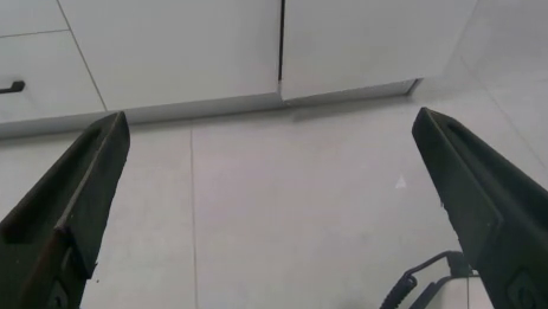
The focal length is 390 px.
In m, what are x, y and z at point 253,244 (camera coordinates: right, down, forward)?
(-0.043, 0.180, 0.780)

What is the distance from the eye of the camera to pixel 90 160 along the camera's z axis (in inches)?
3.79

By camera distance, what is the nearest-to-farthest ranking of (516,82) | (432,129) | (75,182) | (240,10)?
(75,182)
(432,129)
(240,10)
(516,82)

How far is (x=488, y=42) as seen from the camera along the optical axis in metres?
1.233

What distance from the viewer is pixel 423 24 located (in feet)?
2.623

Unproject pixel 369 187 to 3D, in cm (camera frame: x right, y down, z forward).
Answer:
(20.8, 7.3, 87.5)

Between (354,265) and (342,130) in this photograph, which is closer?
(354,265)

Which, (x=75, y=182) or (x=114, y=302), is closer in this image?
(x=75, y=182)

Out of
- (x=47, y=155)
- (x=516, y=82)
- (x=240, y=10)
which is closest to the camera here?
(x=240, y=10)

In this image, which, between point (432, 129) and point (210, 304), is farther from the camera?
point (210, 304)

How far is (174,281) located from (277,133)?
0.414 metres

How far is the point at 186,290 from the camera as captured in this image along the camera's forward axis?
72.1 cm

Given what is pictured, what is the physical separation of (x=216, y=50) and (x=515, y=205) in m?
0.722

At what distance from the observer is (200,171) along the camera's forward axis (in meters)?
0.875

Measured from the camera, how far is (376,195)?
86.4 cm

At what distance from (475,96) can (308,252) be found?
2.182ft

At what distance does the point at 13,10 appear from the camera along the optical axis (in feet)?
2.000

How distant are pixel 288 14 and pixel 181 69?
239 mm

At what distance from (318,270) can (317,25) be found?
18.67 inches

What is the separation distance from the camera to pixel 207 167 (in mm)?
880

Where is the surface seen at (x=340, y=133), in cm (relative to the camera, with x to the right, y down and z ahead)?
(15.8, -5.2, 96.0)

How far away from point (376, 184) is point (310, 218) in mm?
176

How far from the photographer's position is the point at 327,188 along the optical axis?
0.866 meters
